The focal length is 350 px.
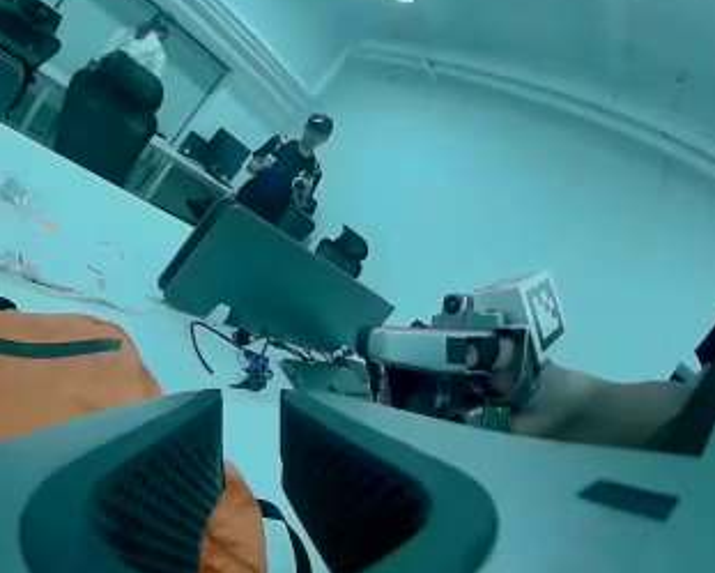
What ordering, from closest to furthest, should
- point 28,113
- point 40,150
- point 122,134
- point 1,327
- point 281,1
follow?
point 1,327
point 40,150
point 122,134
point 28,113
point 281,1

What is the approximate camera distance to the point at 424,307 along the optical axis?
2.41m

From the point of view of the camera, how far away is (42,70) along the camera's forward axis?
4.896ft

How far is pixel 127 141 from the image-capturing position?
120.1 cm

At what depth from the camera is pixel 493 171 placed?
2.48 metres

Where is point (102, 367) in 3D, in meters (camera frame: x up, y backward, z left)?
(-0.082, -0.255, 0.218)

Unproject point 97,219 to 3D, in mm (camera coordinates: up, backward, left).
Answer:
(138, -634, 586)

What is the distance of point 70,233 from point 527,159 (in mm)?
2736

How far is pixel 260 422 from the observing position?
566 millimetres

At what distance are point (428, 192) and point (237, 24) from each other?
2.13m

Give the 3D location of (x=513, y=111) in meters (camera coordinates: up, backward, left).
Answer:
(1.288, -2.528, -1.284)

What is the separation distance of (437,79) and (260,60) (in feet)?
5.54

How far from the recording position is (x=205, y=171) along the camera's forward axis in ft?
9.80

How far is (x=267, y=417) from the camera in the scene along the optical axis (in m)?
0.59

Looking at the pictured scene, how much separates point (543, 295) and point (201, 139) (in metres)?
3.51

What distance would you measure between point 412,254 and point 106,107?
6.897 feet

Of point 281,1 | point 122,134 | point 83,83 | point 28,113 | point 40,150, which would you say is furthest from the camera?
point 281,1

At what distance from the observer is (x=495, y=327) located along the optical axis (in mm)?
294

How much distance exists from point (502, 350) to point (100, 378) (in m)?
0.33

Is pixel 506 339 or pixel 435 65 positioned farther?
pixel 435 65

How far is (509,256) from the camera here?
7.587ft

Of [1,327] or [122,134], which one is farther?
[122,134]

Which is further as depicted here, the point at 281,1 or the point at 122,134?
the point at 281,1
